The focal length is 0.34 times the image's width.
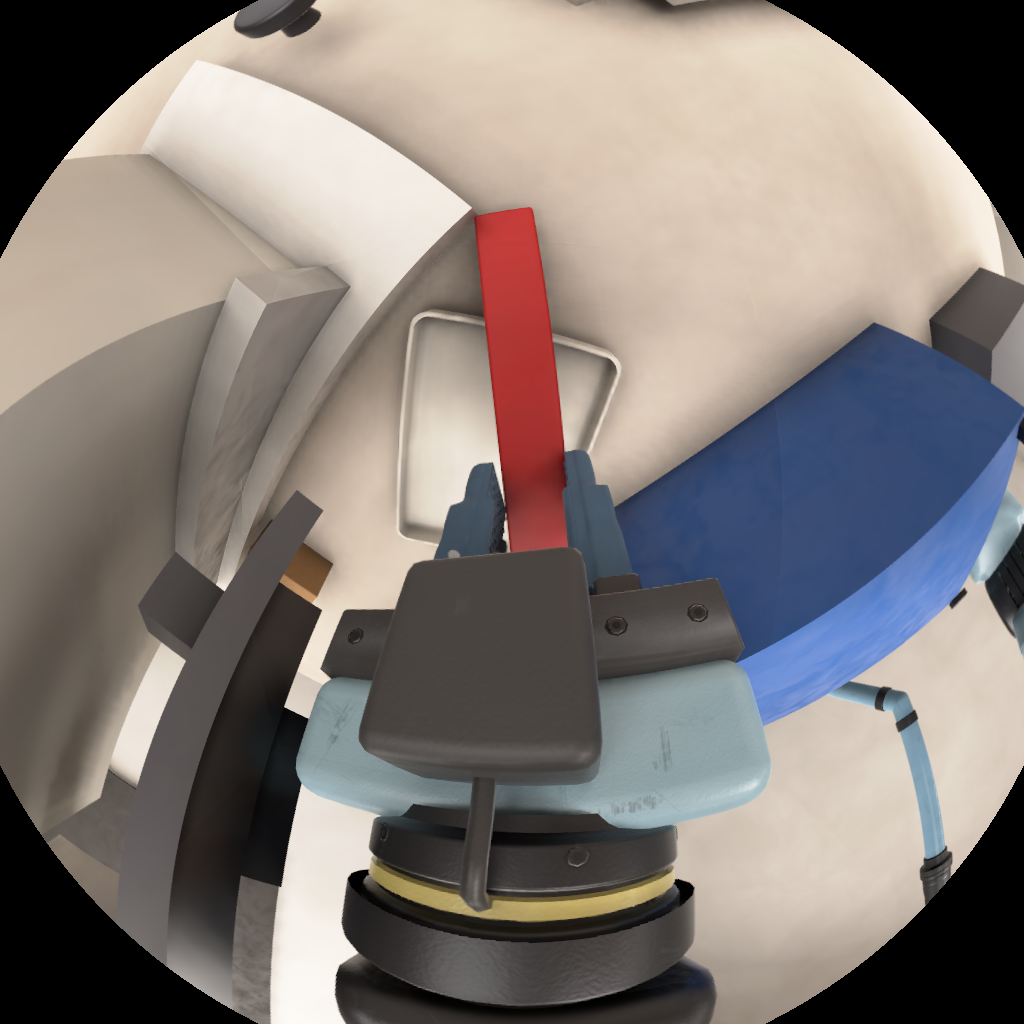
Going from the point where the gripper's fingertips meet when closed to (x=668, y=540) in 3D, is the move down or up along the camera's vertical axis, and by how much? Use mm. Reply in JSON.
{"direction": "down", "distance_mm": 32}

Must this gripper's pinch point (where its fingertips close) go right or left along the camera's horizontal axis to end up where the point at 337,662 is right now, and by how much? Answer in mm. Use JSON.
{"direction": "left", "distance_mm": 51}

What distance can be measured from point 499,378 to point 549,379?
22 millimetres

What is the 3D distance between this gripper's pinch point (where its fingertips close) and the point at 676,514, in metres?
0.111

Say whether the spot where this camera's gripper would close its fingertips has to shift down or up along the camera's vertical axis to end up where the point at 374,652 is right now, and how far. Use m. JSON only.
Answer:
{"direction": "down", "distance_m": 0.046}

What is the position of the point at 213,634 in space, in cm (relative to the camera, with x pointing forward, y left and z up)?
(6.3, 7.9, -3.2)

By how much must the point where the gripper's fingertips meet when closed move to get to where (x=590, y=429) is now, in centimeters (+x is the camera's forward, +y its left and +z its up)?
(5.0, -3.9, 3.8)

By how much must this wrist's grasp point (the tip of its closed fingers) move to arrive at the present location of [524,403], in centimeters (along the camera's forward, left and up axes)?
(-1.0, 0.4, 3.4)

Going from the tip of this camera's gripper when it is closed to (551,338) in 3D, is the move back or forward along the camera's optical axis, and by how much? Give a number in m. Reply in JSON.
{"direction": "back", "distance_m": 0.018}

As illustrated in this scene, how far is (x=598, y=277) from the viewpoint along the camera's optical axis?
158 millimetres

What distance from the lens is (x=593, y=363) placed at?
189 millimetres

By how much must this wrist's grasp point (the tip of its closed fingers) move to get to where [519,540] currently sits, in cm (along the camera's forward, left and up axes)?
(0.6, 0.6, -2.7)

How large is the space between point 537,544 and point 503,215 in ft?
0.545

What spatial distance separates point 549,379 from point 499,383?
2.2cm

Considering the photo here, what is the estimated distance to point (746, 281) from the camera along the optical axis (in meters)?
0.144

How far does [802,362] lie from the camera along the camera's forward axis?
0.554 ft

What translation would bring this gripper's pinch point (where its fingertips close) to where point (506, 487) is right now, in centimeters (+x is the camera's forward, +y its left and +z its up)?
(0.0, 1.2, -0.2)

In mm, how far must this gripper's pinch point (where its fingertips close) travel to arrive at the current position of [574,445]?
80

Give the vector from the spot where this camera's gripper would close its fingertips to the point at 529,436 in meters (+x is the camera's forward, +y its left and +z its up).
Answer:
(-0.007, 0.002, 0.020)

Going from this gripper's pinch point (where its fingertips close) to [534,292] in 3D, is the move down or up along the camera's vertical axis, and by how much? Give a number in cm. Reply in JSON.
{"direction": "up", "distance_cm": 8.6}
